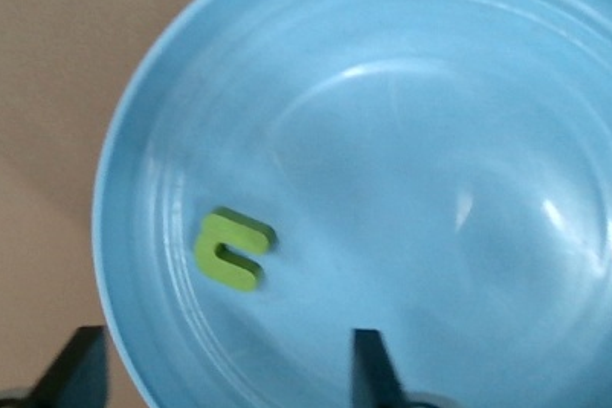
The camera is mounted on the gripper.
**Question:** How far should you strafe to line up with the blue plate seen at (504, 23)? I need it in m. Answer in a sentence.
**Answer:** The sideways correction needed to align the end effector with the blue plate seen at (504, 23) is 0.079 meters right.

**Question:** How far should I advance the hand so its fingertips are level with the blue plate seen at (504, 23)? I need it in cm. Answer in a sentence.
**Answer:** Depth-wise, along the approach, the blue plate seen at (504, 23) lies in front of the fingers by 1.3 centimeters.

